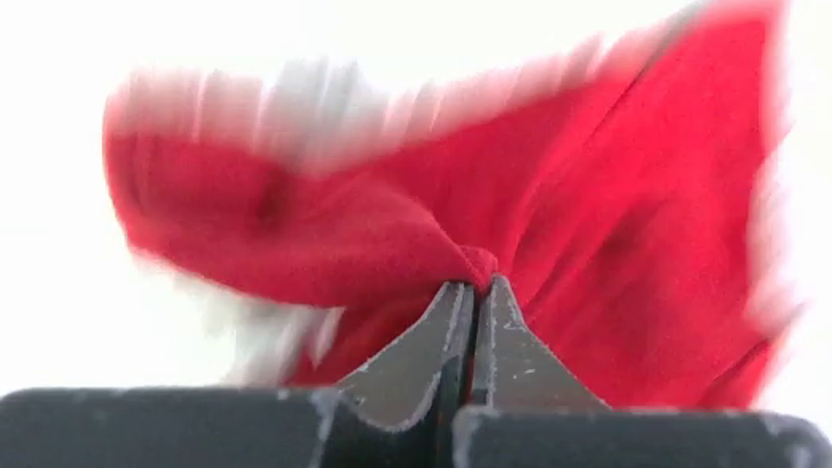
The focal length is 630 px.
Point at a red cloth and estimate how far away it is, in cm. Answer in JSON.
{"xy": [600, 193], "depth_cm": 34.9}
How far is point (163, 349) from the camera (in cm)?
27.1
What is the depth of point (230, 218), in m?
0.275
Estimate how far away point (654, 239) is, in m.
0.368
